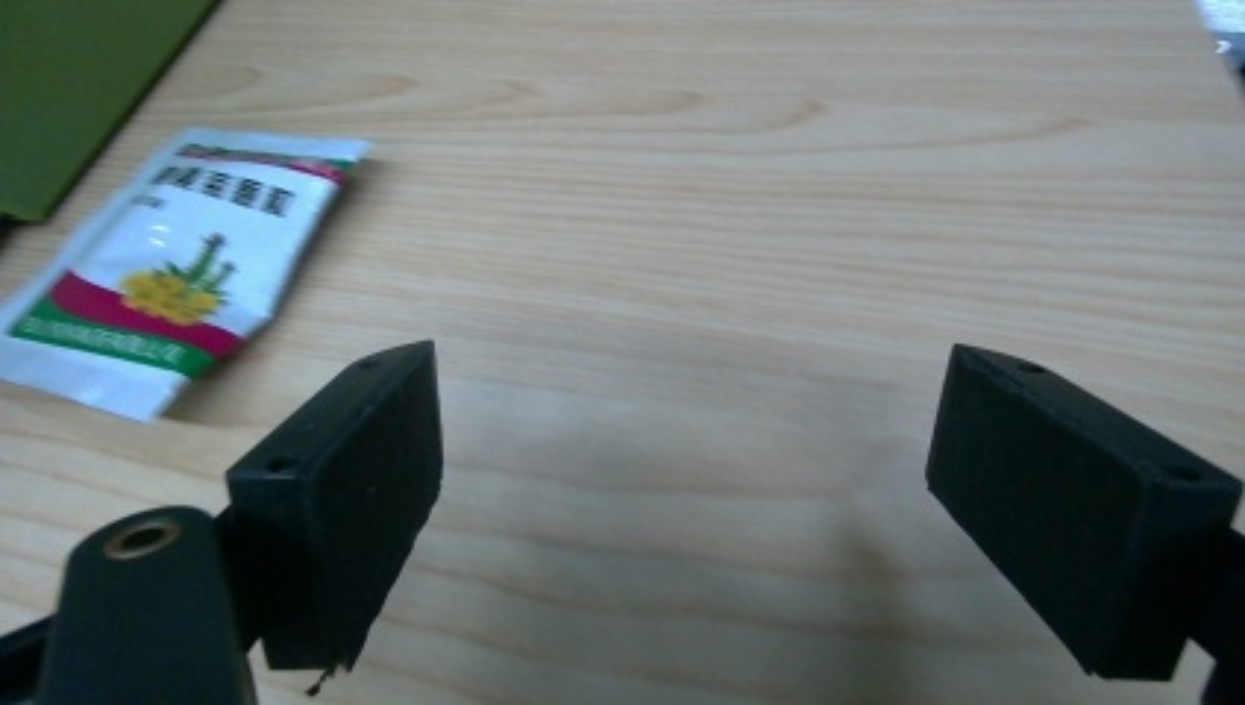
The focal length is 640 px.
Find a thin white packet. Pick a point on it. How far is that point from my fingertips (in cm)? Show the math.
Where the fingertips would meet: pixel (671, 389), depth ≈ 11.2 cm
Thin white packet: pixel (157, 289), depth ≈ 14.0 cm
Forward = object depth − fingertip depth = 14.0 − 11.2 = 2.8 cm
Right of the fingertips ≈ -11.1 cm
Down from the fingertips ≈ -2.0 cm
Distance = √(forward² + right² + down²) = √(2.8² + (-11.1)² + (-2.0)²) = 11.6 cm
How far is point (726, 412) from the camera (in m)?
0.129
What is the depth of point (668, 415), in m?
0.129
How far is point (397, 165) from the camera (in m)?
0.170
